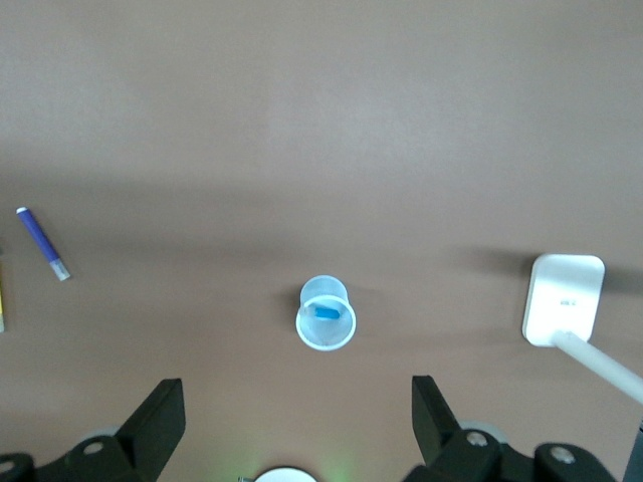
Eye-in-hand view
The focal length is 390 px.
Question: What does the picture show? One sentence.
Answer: A robot gripper's black fingers are over a plain beige-grey surface with a light blue cup, a blue marker and a white device with a long arm.

Question: Under 950 millimetres from the camera, the spot at pixel (486,291)?
Answer: Yes.

Question: Need depth of the blue marker at (326,310) from the camera. Report lengths in mm. A rough figure will do. Say it as you would aloud.
Answer: Six hundred sixty-one millimetres.

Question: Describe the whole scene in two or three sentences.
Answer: A light blue cup sits near the middle of a plain beige-grey surface, with a blue marker to the left and part of a yellow item at the left edge. On the right is a flat white base with a white arm running off the edge. Black gripper fingers come in from the bottom corners, and part of a round white object shows between them.

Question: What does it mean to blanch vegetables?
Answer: Boil briefly, then cool in ice water

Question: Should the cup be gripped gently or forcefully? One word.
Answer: Gently

Question: How far from the spot at pixel (486,291) is the blue marker at (326,310) (mm)? A rough figure will do. Say it as you would aloud.
Answer: Two hundred eighty-seven millimetres.

Question: quick q: the spot at pixel (450,38) farther from cam than the spot at pixel (204,426)?
Answer: No.

